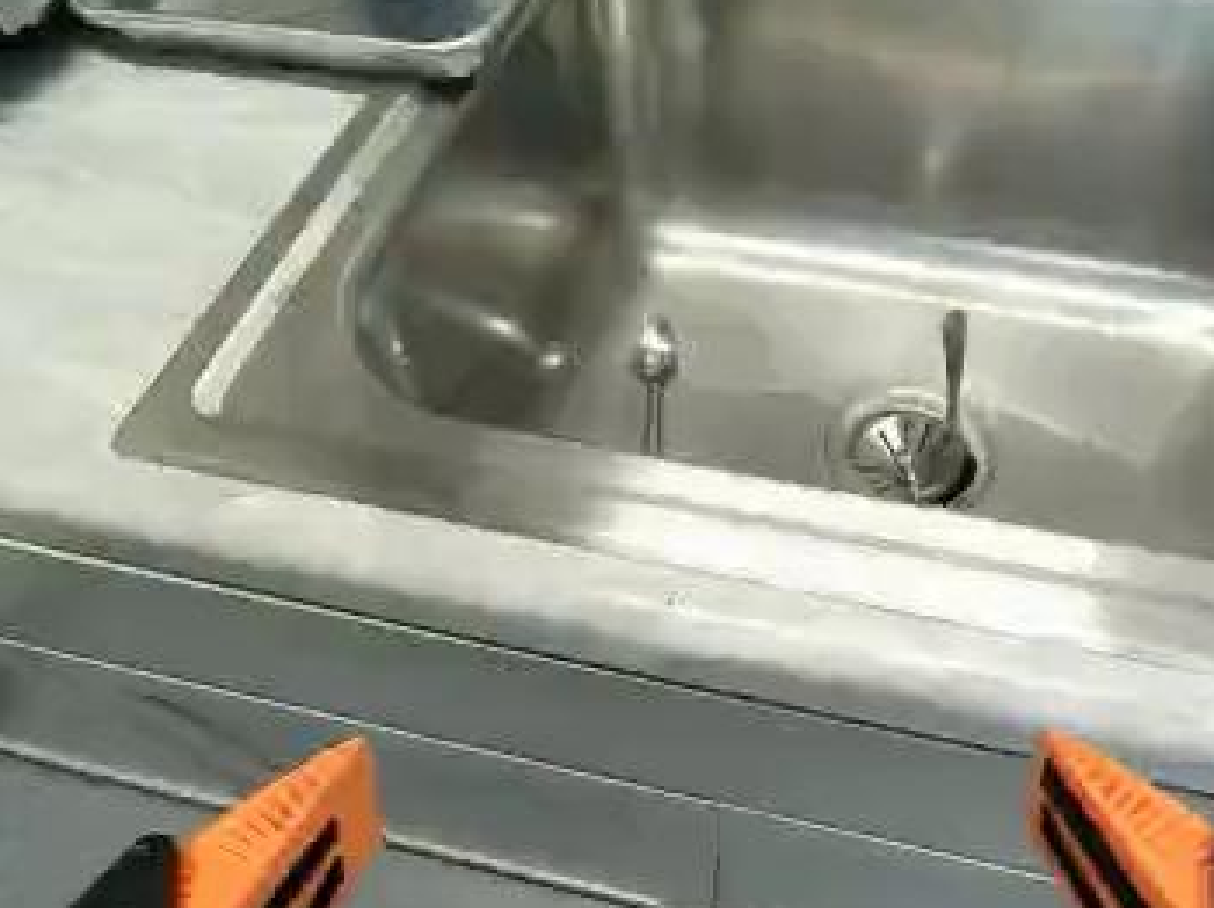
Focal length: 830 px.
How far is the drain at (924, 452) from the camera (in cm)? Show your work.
Real size ≈ 8.8 cm
Edge pixels: (840, 452), (975, 452)
Size in the image = 975 − 840 = 135 px
Depth = focal length × real size ÷ size in the image = 830 × 8.8 ÷ 135 = 54.1 cm
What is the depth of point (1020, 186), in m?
0.543
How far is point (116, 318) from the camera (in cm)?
36.8
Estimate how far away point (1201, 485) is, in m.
0.518
